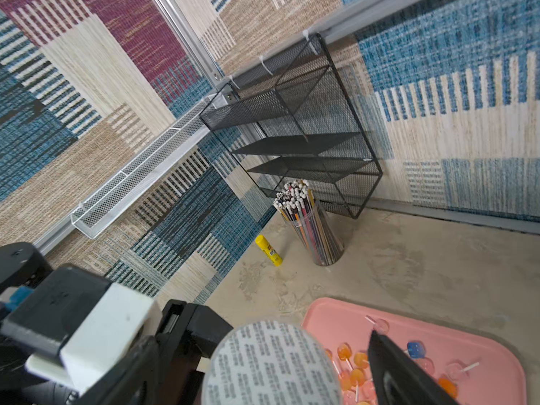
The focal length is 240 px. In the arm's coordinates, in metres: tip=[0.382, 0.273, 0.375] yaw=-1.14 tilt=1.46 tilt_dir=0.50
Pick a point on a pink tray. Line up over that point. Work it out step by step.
Pink tray: pixel (493, 391)
Spot straight below the gripper: (271, 358)
Error right in the picture ≈ 0.112 m
Error up in the picture ≈ 0.084 m (measured parallel to the ground, though from here the point appears below the landing spot)
Picture right, in the arm's axes = (cos(yaw), sin(yaw)) = (cos(-1.14), sin(-1.14)) = (0.418, -0.909)
Picture up, in the arm's axes = (-sin(yaw), cos(yaw)) = (0.909, 0.418)
Move = error right · picture right + error up · picture up = 0.112 · (0.418, -0.909) + 0.084 · (0.909, 0.418) = (0.123, -0.067) m
Goal = tip + move = (0.382, 0.273) + (0.123, -0.067) = (0.505, 0.206) m
Distance to move = √(0.123² + (-0.067)²) = 0.140 m
Lined up before moving (within 0.02 m)? 0.140 ≥ 0.02, so no
